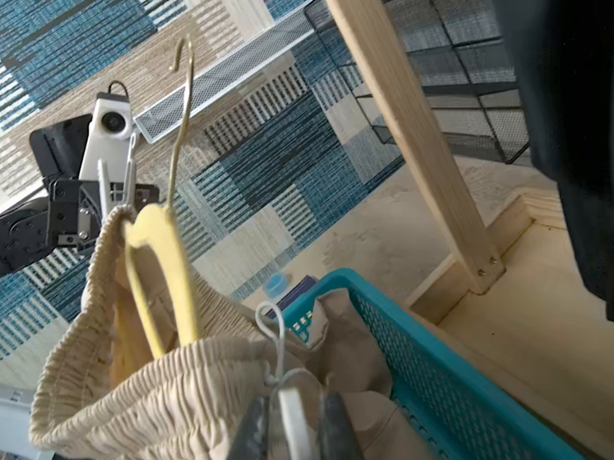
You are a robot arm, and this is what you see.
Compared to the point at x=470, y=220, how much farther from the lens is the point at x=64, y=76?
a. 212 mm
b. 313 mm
a.
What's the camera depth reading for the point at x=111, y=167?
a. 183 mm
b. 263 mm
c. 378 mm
c.
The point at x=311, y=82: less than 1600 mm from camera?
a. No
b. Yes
b.
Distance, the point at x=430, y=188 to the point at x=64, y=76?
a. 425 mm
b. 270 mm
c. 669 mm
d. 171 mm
c.
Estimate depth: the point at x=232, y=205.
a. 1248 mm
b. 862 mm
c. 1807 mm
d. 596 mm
b.
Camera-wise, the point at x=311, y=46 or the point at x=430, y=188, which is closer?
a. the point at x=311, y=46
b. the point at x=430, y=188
b.
